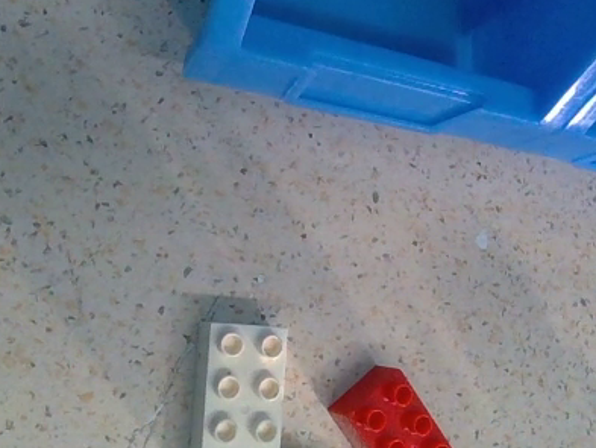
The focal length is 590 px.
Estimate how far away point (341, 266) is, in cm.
26.5
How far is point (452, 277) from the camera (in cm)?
28.7
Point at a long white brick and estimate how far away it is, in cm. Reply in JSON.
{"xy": [240, 406], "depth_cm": 22.3}
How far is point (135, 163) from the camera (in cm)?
23.6
